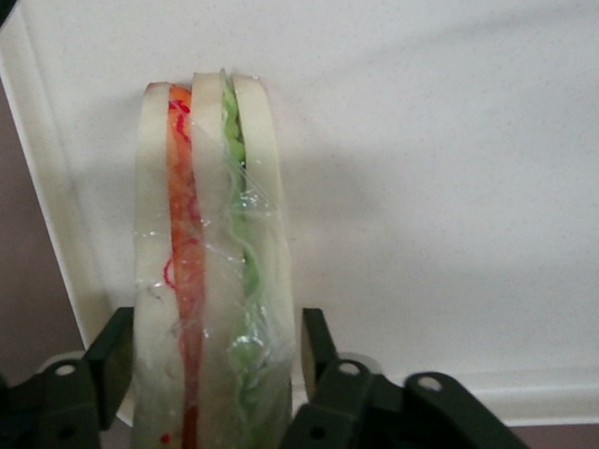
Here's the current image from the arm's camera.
You're trying to reach the tray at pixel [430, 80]. Move left or right?
=> right
Could you estimate how far the sandwich is from the fingertips of the gripper? In mm, please.
=> 46
How far forward, along the gripper's axis, is the tray from the tips of the jaws? In mm, please.
=> 17
